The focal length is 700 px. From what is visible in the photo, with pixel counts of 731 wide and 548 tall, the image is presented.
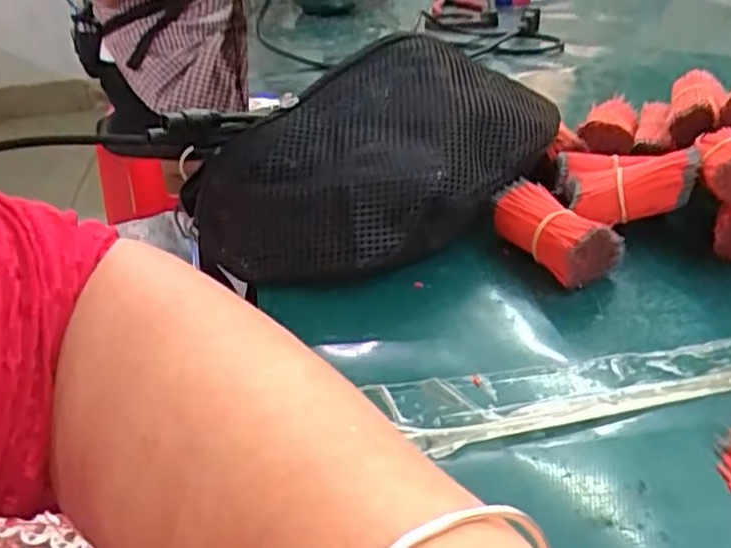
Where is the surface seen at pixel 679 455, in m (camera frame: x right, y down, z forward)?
(0.122, 0.071, 0.270)

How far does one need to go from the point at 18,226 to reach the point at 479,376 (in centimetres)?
19.6

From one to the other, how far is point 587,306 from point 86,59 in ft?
4.125

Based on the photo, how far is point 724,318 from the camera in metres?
0.345

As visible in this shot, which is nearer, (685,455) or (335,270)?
(685,455)

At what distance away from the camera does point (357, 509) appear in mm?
167

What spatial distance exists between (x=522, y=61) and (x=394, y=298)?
1.510 feet

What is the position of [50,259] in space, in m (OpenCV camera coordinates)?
(-0.109, -0.005, 0.244)

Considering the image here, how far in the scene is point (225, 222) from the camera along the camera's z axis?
407 millimetres

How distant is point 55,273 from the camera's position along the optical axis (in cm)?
24.4

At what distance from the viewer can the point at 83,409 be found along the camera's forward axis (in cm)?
21.5

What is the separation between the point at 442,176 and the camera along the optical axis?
377mm

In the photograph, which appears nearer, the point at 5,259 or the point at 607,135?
the point at 5,259

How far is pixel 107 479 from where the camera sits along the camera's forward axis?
0.209m

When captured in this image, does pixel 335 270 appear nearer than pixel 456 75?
Yes

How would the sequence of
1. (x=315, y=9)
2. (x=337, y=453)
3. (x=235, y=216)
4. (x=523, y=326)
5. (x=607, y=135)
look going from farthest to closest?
1. (x=315, y=9)
2. (x=607, y=135)
3. (x=235, y=216)
4. (x=523, y=326)
5. (x=337, y=453)

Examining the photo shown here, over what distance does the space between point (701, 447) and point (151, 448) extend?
0.677 feet

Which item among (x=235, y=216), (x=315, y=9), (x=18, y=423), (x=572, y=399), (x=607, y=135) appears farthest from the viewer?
(x=315, y=9)

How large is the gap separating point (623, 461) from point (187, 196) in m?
0.285

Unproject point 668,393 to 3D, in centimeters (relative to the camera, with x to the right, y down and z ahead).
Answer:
(13.0, 5.1, 29.8)

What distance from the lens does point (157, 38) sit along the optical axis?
3.871 ft

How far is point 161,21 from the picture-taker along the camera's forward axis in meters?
1.182

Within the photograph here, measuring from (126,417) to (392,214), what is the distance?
0.653 feet
